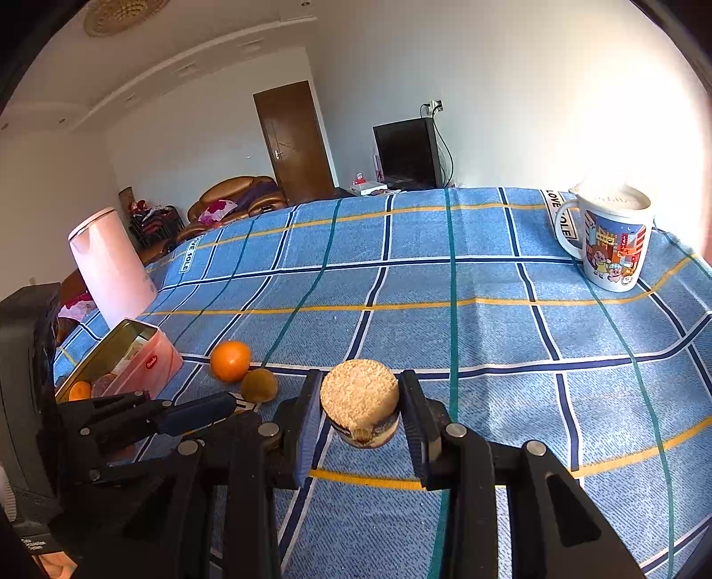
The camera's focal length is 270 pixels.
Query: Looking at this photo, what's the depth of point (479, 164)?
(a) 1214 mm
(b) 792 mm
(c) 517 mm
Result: (a) 1214 mm
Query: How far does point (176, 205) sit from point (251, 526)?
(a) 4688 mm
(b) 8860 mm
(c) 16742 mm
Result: (a) 4688 mm
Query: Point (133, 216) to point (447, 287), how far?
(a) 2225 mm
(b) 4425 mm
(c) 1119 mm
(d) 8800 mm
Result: (b) 4425 mm
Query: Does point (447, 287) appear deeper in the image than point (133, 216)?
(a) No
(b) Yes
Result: (a) No
